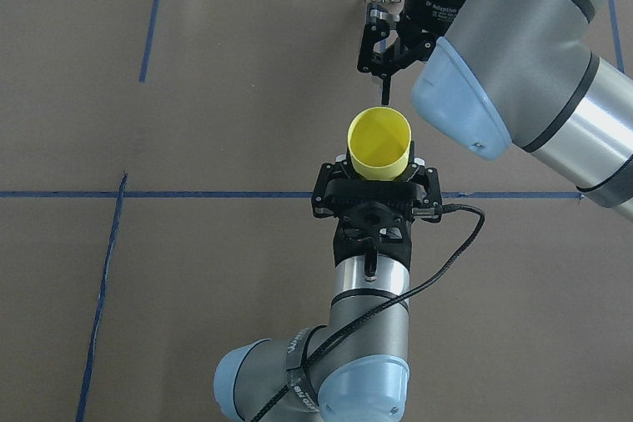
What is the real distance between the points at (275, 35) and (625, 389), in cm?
79.9
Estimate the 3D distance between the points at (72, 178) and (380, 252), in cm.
61.0
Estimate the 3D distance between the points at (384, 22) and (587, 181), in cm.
25.0
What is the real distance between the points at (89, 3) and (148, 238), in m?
0.482
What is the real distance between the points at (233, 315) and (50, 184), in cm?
36.6
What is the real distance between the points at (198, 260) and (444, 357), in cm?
38.6
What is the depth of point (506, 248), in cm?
86.6
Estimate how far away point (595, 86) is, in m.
0.360
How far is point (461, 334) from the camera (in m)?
0.822
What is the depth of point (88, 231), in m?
0.871
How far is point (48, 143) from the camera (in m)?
0.930
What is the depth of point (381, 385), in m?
0.486
